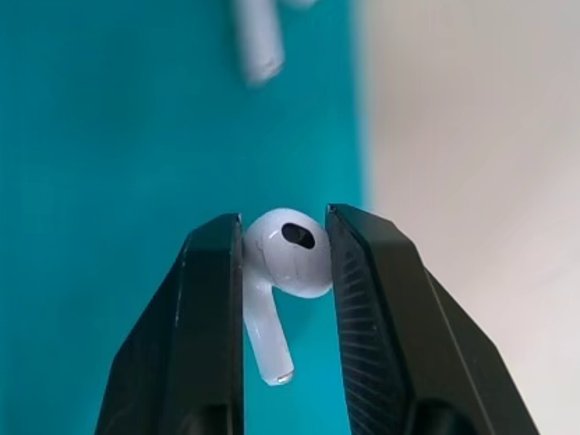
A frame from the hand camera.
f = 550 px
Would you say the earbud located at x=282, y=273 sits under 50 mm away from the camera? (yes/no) No.
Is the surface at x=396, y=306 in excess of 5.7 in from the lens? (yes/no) No.
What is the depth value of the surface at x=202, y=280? ~7.2 cm.
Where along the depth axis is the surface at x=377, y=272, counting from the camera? ~7.3 cm.
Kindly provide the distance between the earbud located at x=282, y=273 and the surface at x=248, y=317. ~1.1 cm.
